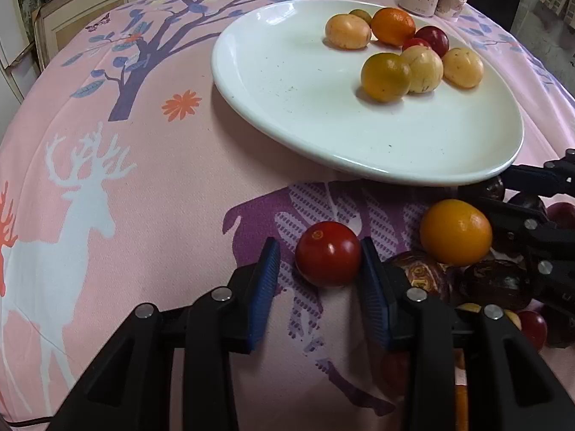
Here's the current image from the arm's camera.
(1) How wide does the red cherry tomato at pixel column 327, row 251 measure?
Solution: roughly 0.028m
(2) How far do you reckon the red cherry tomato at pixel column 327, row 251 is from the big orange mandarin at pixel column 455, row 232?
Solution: roughly 0.062m
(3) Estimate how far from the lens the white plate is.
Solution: roughly 0.183m
